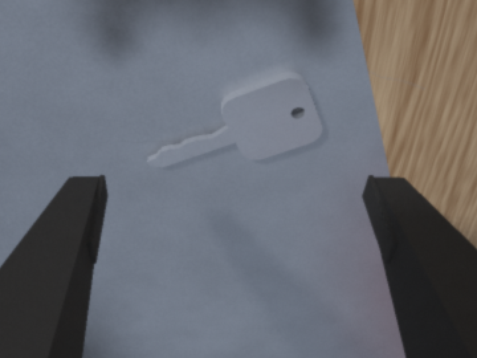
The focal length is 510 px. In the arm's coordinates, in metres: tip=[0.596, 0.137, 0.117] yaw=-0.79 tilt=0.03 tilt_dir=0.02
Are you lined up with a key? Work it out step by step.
Key: at (256, 122)
Spot straight below the gripper: (227, 109)
Gap right in the image ≈ 0.009 m
Gap up in the image ≈ -0.005 m
Image right, in the arm's axes = (cos(yaw), sin(yaw)) = (cos(-0.79), sin(-0.79)) = (0.704, -0.710)
Image up, in the arm's axes = (-sin(yaw), cos(yaw)) = (0.710, 0.704)
Move = gap right · image right + gap up · image up = 0.009 · (0.704, -0.710) + (-0.005) · (0.710, 0.704) = (0.003, -0.010) m
Goal = tip + move = (0.596, 0.137) + (0.003, -0.010) = (0.599, 0.127) m
Distance to move = √(0.003² + (-0.010)²) = 0.010 m
Lined up (within 0.02 m)? 0.010 < 0.02, so yes
